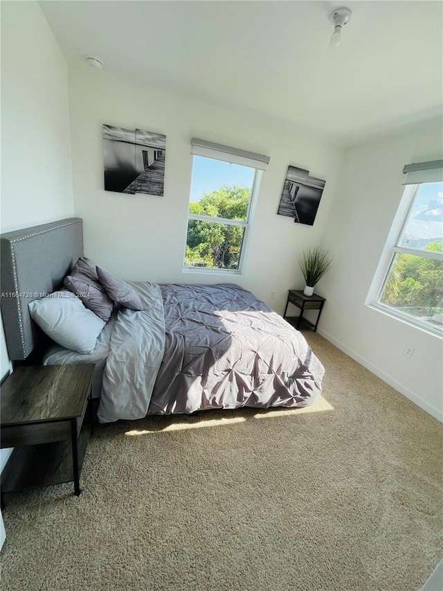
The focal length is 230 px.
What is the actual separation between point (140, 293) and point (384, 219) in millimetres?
2726

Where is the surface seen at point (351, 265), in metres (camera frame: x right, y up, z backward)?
(1.63, 0.37, -2.89)

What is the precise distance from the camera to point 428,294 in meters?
2.22

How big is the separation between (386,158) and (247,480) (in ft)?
10.7

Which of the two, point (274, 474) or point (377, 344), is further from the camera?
point (377, 344)

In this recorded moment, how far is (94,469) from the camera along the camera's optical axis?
128 cm

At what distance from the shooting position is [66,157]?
2049mm

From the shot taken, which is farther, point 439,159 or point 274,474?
point 439,159

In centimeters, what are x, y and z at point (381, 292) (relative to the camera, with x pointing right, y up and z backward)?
(184, 3, -267)

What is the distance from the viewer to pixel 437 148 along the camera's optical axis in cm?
211

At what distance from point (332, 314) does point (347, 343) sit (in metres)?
0.42

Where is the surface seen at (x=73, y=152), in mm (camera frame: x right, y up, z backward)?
(-1402, 1353, -2188)

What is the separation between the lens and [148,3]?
132 centimetres

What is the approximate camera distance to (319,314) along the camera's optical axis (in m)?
3.28

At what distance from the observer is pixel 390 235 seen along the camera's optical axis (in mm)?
2492

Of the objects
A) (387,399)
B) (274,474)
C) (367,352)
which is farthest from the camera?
(367,352)

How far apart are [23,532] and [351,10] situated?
2.97 meters

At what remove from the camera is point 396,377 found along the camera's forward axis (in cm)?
237

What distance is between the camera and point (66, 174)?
2.07 metres

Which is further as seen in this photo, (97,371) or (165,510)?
(97,371)

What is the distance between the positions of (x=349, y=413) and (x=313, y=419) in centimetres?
36

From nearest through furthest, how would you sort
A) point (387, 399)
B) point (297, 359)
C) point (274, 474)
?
point (274, 474)
point (297, 359)
point (387, 399)

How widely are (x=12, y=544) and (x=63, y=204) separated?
218 centimetres
